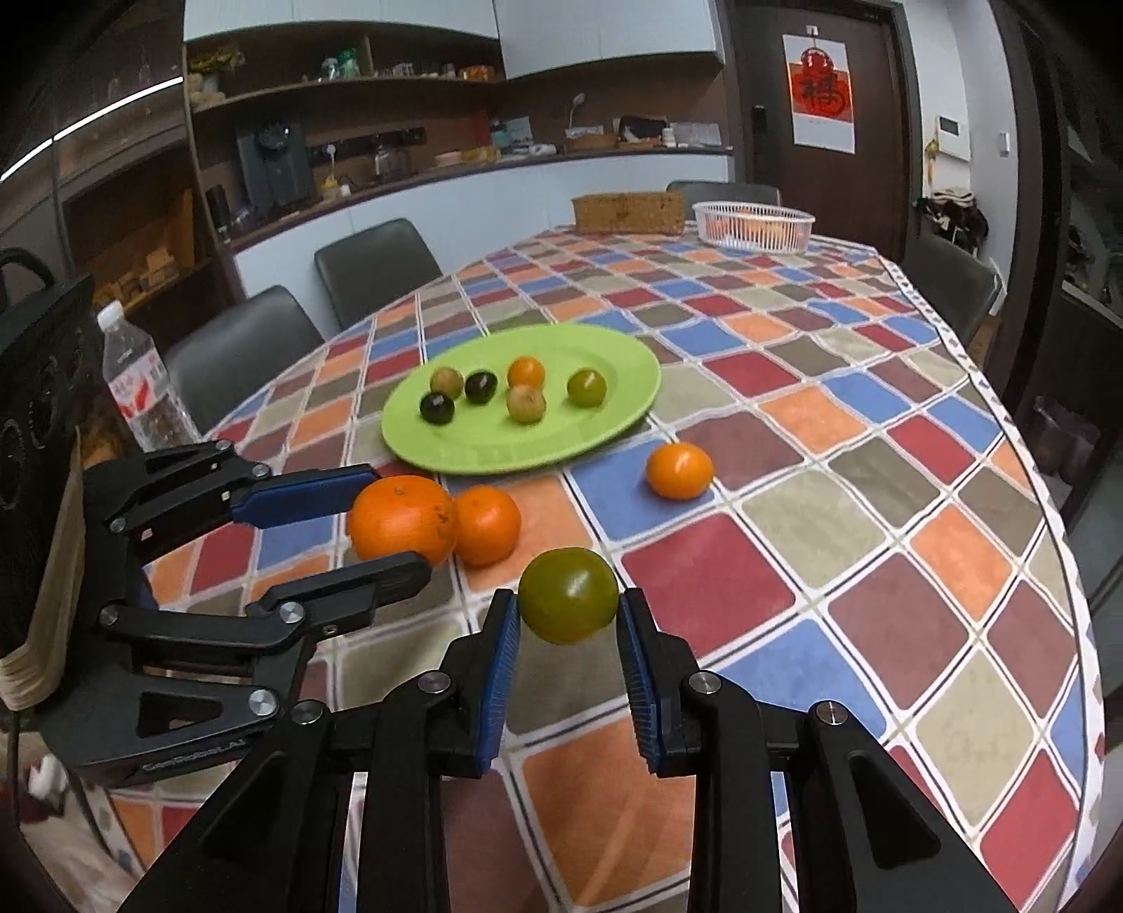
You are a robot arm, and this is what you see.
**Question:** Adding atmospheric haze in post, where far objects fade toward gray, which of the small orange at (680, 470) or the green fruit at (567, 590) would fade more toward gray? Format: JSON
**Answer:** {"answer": "the small orange"}

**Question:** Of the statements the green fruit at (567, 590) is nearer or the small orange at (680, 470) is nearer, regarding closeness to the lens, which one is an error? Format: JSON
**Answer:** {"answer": "the small orange is nearer"}

